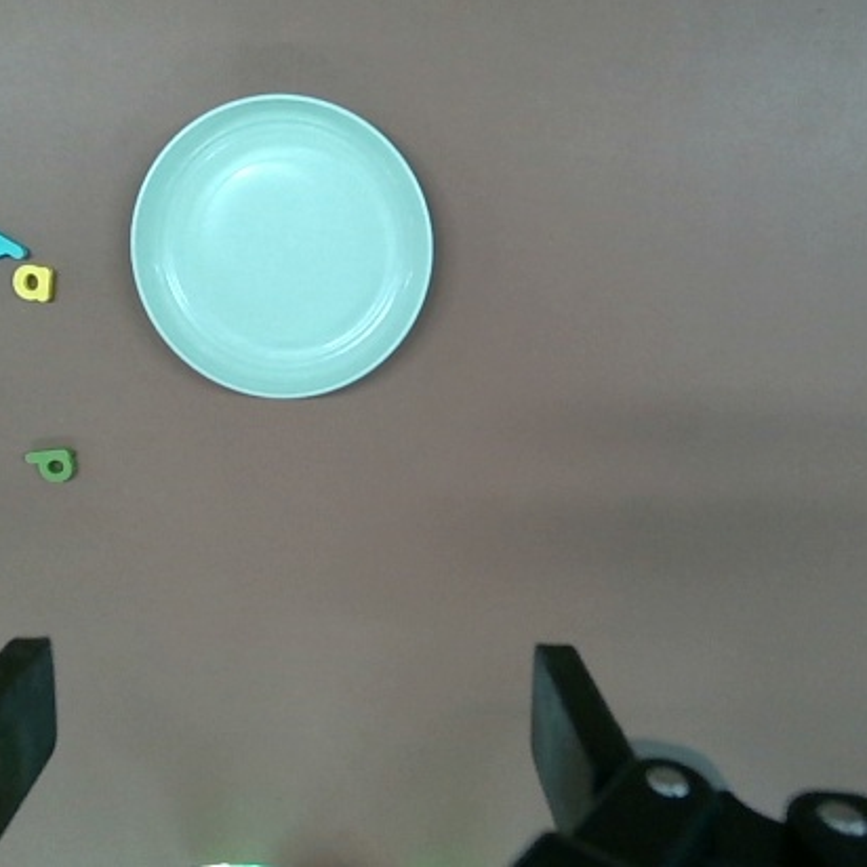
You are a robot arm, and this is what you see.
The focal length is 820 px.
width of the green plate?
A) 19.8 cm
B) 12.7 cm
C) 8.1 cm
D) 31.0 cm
A
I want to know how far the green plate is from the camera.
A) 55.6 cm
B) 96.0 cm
A
